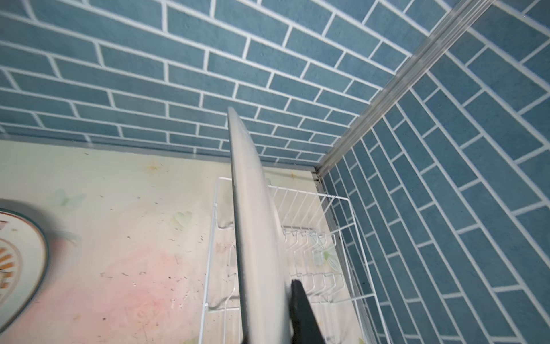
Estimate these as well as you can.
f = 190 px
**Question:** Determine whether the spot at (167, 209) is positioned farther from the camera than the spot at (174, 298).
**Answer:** Yes.

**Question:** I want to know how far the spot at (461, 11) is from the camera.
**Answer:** Approx. 370 millimeters.

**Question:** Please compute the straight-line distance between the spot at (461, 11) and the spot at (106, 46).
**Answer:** Approx. 631 millimeters.

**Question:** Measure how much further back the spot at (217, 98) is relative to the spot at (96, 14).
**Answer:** Approx. 142 millimeters.

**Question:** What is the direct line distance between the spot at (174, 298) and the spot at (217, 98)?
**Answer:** Approx. 374 millimeters.

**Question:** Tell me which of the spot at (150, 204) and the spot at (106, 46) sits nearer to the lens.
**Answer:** The spot at (106, 46).

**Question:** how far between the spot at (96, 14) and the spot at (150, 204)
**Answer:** Approx. 301 millimeters.

